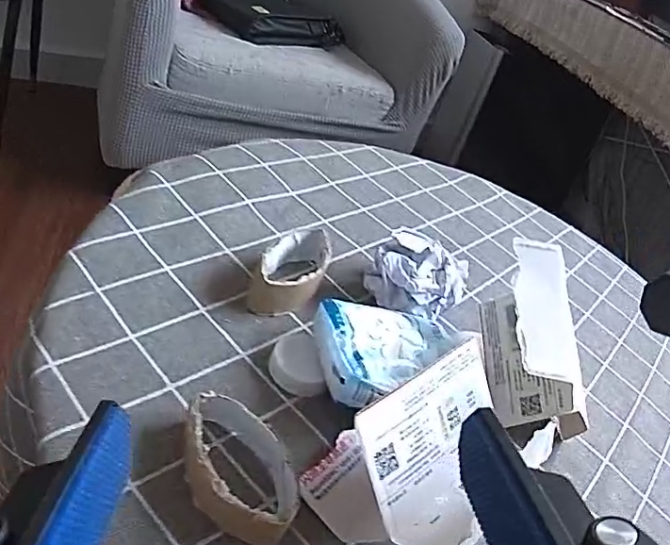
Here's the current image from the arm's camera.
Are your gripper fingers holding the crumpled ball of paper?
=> No, they aren't.
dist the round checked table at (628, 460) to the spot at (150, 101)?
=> It's about 991 mm.
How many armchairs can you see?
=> Just one.
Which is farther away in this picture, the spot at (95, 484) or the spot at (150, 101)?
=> I'd go with the spot at (150, 101).
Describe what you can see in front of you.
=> A round table covered with a grey cloth with white grid lines holds a scatter of litter, including torn cardboard pieces, a crumpled ball of paper, a blue-and-white package and a round white lid-like object. Two blue-padded gripper fingers reach in from the bottom of the view. Behind the table is a light grey armchair with a dark item lying on its seat.
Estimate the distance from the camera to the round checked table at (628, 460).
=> Somewhere near 285 mm.
